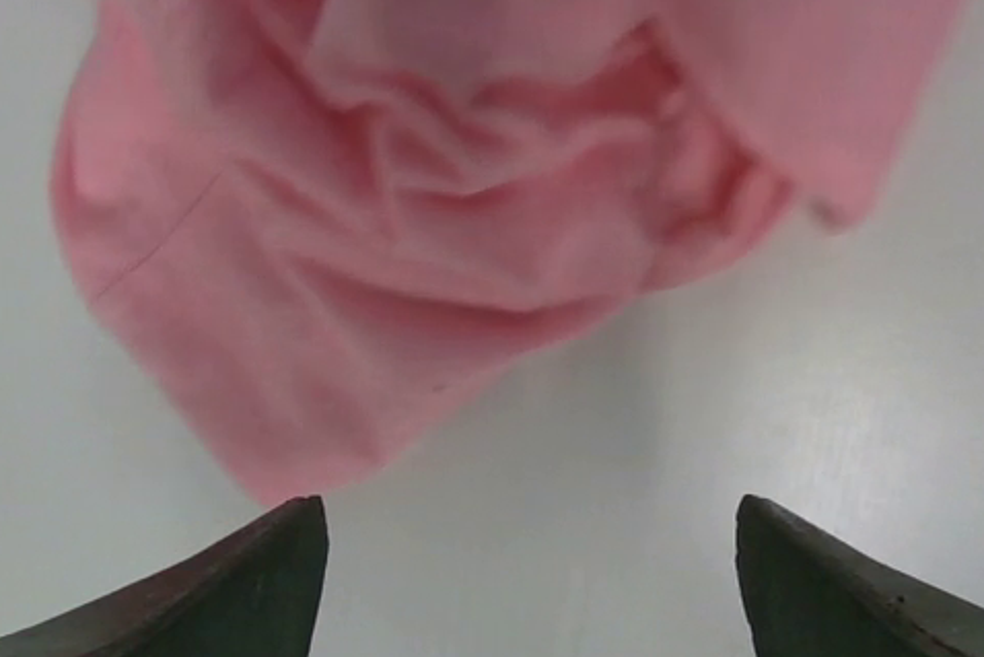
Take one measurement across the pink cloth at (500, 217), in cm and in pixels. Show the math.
Real size ≈ 25.0 cm
Edges: (56, 217), (861, 217)
Size in pixels = 861 - 56 = 805 px
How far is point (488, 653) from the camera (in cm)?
27.2
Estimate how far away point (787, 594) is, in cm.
12.0
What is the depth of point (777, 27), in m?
0.209
